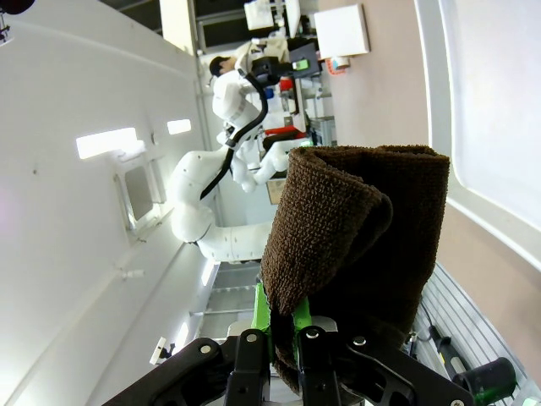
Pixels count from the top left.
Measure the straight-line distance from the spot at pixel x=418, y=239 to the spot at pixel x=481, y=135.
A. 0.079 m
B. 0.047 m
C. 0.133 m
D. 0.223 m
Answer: D.
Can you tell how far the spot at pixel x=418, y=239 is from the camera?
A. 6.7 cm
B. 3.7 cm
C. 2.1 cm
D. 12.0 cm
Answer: D.
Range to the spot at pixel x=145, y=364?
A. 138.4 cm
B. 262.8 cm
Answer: B.
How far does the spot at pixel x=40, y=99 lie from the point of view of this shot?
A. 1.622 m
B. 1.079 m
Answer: A.
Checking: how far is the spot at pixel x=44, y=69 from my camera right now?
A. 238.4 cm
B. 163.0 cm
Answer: B.
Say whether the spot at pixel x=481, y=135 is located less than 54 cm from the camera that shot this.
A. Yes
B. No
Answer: A.
